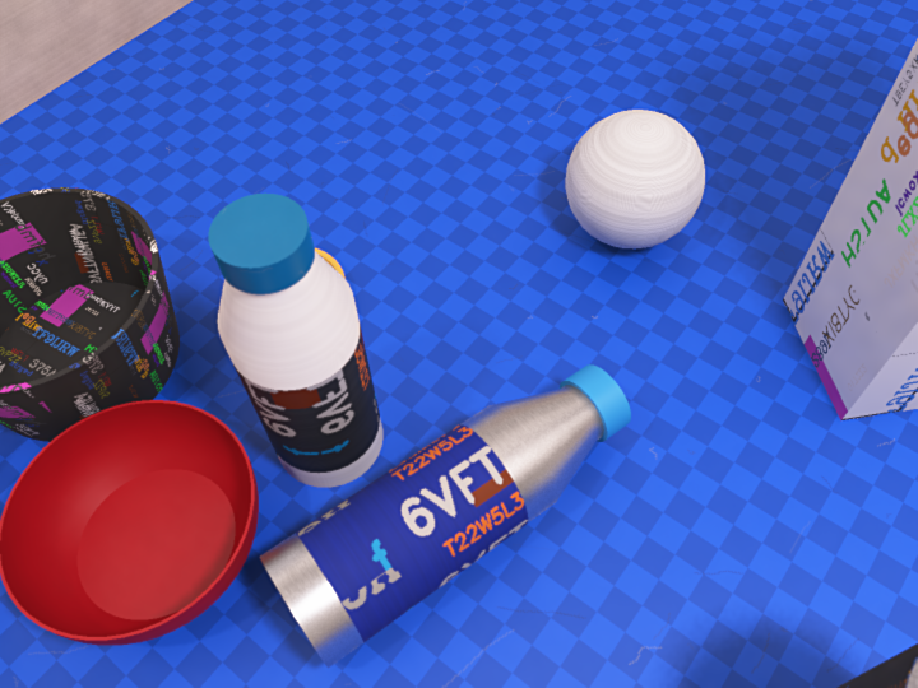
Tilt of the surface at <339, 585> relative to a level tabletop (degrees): 24
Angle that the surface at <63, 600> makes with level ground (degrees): 53
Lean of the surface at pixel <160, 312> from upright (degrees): 9
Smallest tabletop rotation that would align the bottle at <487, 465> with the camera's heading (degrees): 56
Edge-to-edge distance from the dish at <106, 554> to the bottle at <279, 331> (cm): 1.1
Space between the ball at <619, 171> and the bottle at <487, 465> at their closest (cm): 7.5
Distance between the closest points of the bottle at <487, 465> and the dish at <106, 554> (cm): 0.6
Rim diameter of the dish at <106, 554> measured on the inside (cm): 9.3
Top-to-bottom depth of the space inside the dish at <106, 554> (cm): 3.3
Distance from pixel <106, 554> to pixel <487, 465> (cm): 16.2
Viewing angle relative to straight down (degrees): 34
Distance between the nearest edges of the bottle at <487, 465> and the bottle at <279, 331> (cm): 1.8
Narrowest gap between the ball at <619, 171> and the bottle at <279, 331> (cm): 13.2
